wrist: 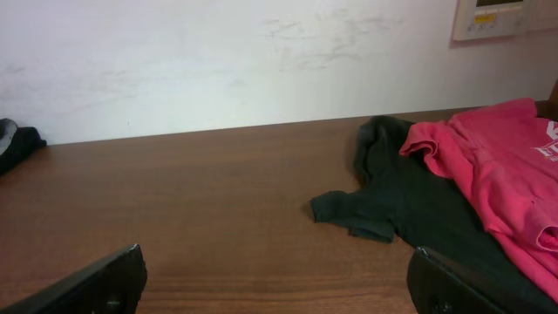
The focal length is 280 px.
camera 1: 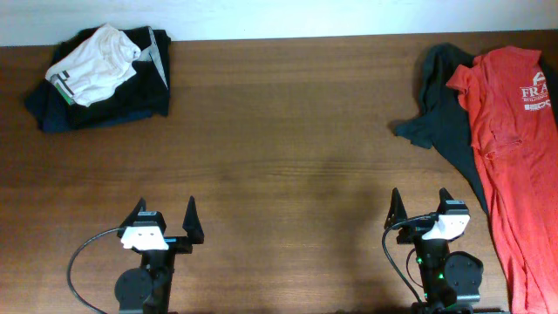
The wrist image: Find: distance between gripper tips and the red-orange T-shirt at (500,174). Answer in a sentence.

The red-orange T-shirt at (500,174) sits 381 mm from the gripper's fingertips.

